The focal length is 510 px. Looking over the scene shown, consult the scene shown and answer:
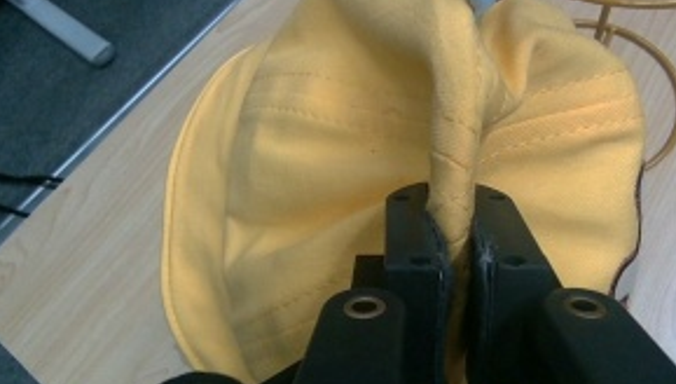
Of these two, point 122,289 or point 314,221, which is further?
point 122,289

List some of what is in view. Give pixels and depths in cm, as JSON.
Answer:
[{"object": "yellow hat", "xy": [394, 153], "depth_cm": 14.9}]

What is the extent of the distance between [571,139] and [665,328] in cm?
24.3

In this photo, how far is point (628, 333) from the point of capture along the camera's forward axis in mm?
62

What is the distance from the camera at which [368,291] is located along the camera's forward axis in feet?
0.252

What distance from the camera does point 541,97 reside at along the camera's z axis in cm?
15.4

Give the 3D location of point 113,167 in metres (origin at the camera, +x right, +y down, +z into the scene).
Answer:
(-0.194, -0.021, 0.468)

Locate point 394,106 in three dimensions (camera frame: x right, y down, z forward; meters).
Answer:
(0.017, -0.025, 0.148)

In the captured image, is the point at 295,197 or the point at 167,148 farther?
the point at 167,148

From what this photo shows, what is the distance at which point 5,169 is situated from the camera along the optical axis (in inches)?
51.97

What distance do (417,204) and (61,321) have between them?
0.400m

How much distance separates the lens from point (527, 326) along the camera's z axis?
0.076 meters

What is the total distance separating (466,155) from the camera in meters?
0.093

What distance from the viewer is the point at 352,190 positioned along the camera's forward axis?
0.153m

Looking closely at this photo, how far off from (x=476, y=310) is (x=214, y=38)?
48.1cm

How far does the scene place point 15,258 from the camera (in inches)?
17.73

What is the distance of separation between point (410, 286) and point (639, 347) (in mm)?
33

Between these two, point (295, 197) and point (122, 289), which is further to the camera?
point (122, 289)
